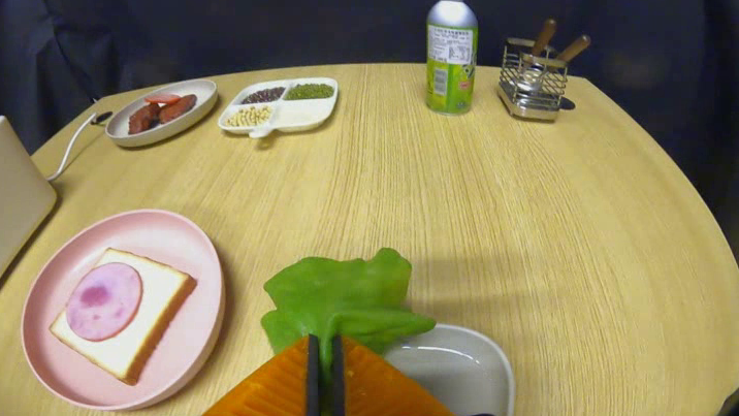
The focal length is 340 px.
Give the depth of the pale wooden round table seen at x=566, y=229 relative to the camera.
26.7 centimeters

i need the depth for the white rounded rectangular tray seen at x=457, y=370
17.6 centimeters

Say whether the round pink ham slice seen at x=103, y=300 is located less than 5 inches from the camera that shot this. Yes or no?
No

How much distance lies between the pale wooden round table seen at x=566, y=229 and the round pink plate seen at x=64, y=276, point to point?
46.0 centimeters

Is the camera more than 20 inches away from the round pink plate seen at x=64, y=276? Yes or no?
No

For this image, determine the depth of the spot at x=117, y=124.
45.4 centimeters

